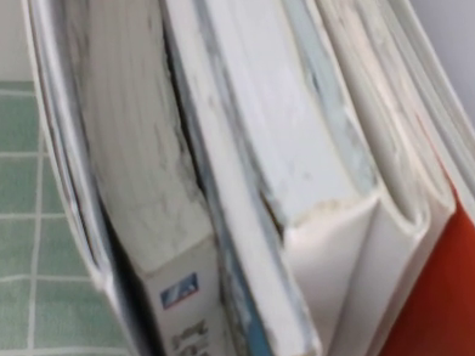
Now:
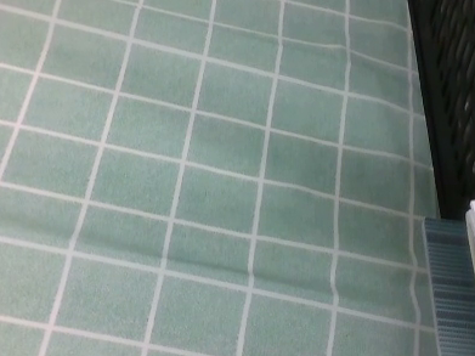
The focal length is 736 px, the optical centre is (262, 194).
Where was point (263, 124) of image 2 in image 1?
out of view
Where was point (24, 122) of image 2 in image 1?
out of view
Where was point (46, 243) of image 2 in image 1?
out of view
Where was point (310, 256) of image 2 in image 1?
out of view
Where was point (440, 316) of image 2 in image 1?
out of view
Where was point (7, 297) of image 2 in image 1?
out of view
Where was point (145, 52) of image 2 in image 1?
out of view
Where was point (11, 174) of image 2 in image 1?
out of view
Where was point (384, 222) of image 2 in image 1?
out of view
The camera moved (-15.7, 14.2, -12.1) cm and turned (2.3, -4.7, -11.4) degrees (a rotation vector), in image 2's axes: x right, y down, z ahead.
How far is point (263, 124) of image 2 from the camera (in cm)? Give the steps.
Same point in image 1: out of view, so can't triangulate
Depth by eye: about 47.6 cm
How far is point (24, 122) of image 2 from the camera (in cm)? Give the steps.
Same point in image 1: out of view, so can't triangulate
Depth by eye: about 43.7 cm
